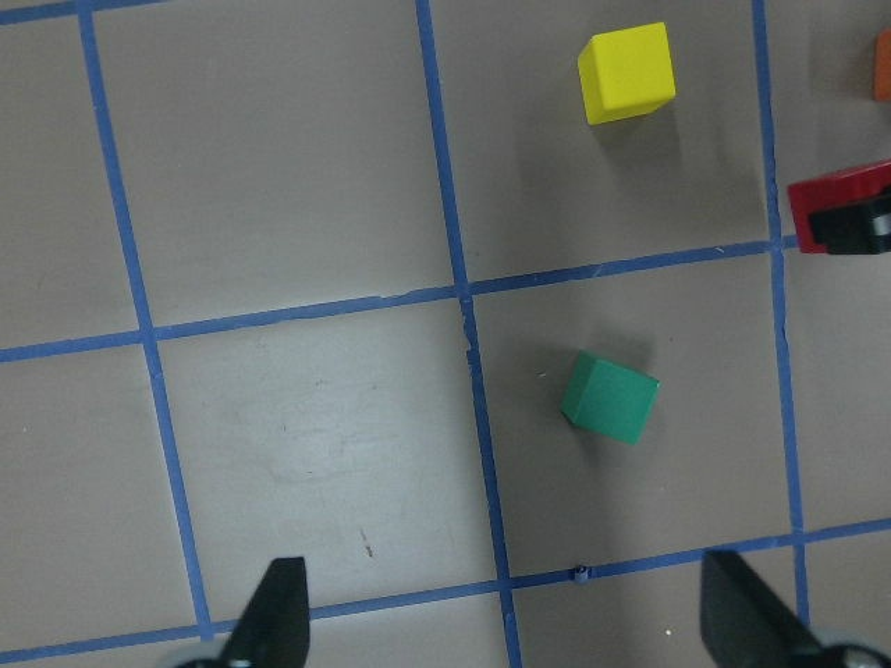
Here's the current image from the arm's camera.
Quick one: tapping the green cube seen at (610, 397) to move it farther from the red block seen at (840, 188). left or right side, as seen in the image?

right

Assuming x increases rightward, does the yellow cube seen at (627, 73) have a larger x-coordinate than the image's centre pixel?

yes

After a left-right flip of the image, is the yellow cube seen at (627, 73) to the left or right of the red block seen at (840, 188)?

right

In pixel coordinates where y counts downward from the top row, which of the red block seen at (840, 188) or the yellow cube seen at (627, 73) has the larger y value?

the red block

